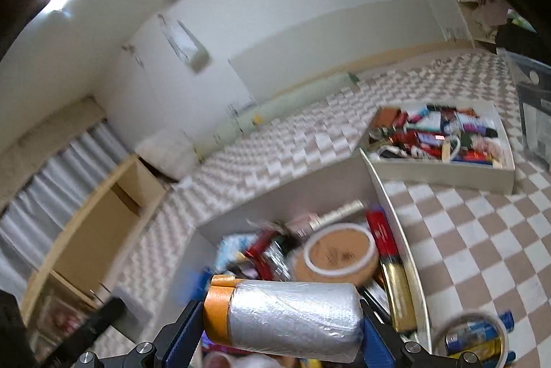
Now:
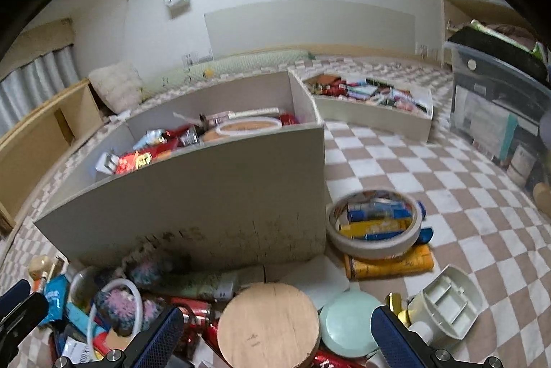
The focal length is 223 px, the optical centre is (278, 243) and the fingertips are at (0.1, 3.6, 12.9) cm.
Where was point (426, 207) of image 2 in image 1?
[514, 314]
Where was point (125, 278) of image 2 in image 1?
out of view
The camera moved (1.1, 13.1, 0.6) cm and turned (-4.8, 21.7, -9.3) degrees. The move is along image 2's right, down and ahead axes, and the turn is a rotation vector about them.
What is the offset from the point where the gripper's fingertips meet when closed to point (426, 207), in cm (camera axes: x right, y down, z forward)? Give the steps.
Match in image 1: (514, 314)
Lens distortion: too large to triangulate
Depth by eye ≈ 20.0 cm
Right of the camera ≈ 16.0 cm
Down from the camera ≈ -3.9 cm
Offset = (right, down, depth) − fingertips = (16.0, -3.9, 20.0) − (0.1, 3.6, 12.9) = (15.9, -7.5, 7.1) cm
Between the fingers? no
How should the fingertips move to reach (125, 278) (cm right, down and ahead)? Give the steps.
Match in image 1: out of view, so can't triangulate
Depth by eye ≈ 16.0 cm
Right of the camera ≈ -13.5 cm
Down from the camera ≈ 3.1 cm
Offset = (right, down, depth) − fingertips = (-13.5, 3.1, 16.0) − (0.1, 3.6, 12.9) = (-13.6, -0.5, 3.1) cm
Between the fingers? no
